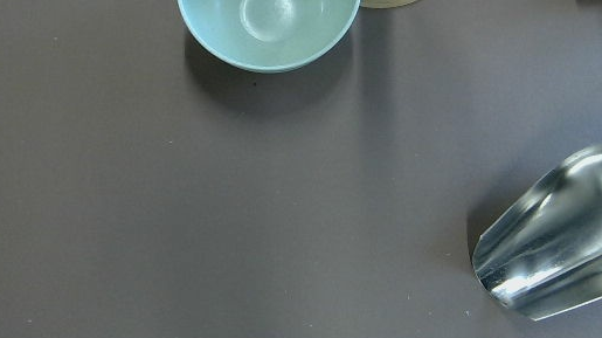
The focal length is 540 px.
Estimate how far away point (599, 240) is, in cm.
38.1
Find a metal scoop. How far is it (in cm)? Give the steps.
Pixel: (572, 233)
Edges: (550, 170), (598, 300)
Size in pixels = √((598 - 550)² + (300 - 170)²) = 139 px
Physical size ≈ 9.4 cm
Distance = focal length · physical size / size in pixels = 540 · 9.4 / 139 = 36.5 cm
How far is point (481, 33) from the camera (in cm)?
44.0
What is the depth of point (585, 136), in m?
0.42
